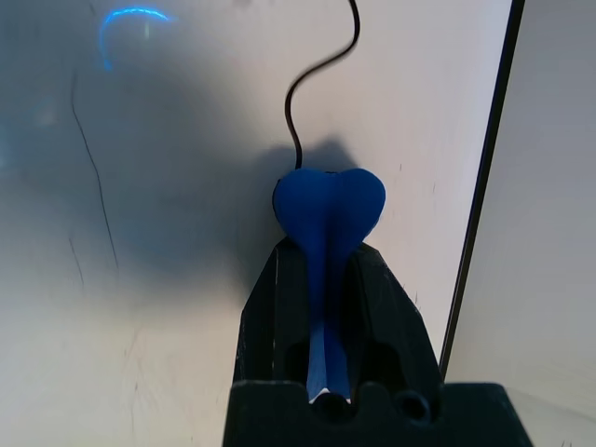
How far from the camera would you say the blue eraser at (330, 209) is (millimetres)? Just the number.
Answer:
107
What's the length of the vector from the point at (91, 19) to the blue eraser at (330, 209) (millimetres)? Just the number.
Answer:
78
What's the z-distance of the point at (123, 294) from the camera (millimetres)? Just the number.
Answer:
114
What's the camera depth reading for the point at (91, 19) (millimetres)? Just the number.
Answer:
89
Estimate the camera's range to the point at (142, 254). (Unit: millimetres) Just the number.
Answer:
113
